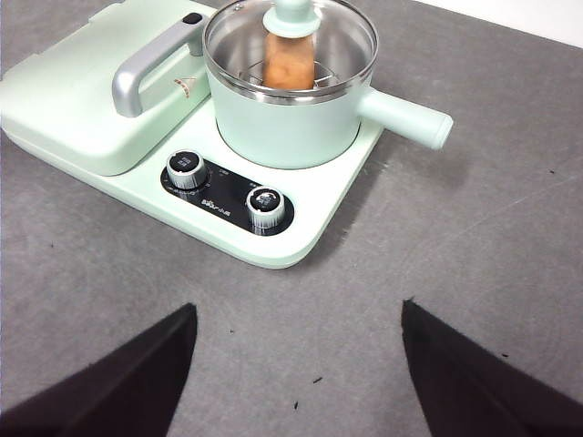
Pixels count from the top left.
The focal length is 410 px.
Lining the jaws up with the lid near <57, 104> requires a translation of 23 cm left and 3 cm up.
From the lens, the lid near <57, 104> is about 39 cm away.
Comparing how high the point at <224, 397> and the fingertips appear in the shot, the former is lower.
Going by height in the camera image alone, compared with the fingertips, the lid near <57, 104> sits higher.
